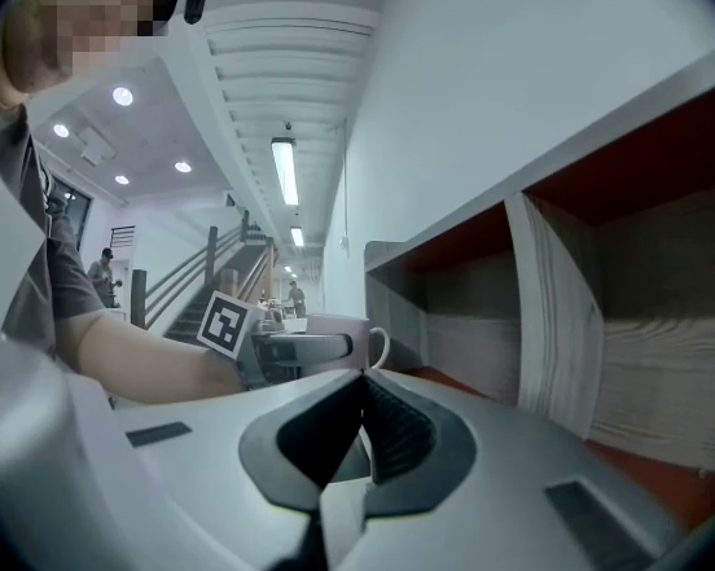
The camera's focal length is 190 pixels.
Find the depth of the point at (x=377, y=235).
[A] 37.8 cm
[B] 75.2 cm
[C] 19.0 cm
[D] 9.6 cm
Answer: [B]
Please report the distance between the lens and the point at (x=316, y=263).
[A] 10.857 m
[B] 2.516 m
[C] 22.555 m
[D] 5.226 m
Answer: [D]
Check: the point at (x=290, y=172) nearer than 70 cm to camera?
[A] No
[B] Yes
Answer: [A]
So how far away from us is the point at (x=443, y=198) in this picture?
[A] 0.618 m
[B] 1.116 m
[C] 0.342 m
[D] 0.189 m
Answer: [C]
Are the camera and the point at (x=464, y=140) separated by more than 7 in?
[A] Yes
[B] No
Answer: [A]
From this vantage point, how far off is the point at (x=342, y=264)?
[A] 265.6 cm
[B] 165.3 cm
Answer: [B]
